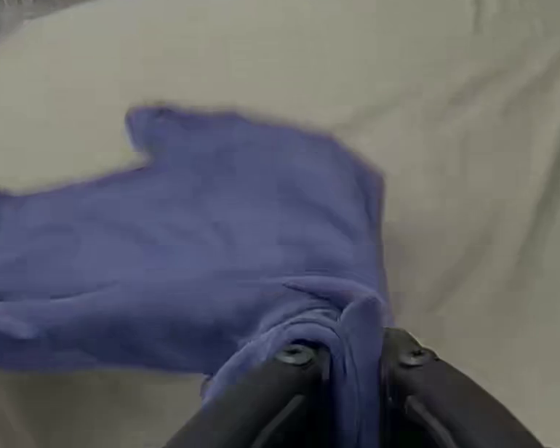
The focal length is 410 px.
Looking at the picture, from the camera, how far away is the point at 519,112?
41.6cm

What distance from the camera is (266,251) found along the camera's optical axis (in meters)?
0.321

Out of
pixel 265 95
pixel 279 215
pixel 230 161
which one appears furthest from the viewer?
pixel 265 95

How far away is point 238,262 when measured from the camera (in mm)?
321

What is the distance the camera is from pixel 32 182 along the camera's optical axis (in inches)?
20.85

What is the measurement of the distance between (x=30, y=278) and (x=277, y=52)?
485 millimetres

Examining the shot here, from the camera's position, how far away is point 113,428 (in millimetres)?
290

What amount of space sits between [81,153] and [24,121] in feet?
0.793

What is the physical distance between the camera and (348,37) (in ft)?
2.015

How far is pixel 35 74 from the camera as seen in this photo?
2.698ft

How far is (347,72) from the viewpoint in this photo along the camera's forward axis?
1.786ft

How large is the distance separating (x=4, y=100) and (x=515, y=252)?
0.973 m

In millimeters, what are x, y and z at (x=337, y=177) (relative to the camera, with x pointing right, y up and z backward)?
(49, 40, -355)

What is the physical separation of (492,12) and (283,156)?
52.2cm

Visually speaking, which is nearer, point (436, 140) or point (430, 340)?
point (430, 340)

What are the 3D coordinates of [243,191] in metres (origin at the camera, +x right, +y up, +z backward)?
(-0.034, 0.029, -0.377)

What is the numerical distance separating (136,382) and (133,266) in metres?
0.124

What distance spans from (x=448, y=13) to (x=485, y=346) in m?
0.600

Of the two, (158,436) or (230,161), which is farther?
(230,161)

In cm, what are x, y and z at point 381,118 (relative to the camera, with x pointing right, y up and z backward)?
(11.8, 12.2, -46.1)

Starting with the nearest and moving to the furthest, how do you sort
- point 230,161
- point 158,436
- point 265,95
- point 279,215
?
point 158,436 < point 279,215 < point 230,161 < point 265,95

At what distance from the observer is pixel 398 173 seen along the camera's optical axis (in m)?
0.397

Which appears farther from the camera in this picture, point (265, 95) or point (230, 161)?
point (265, 95)
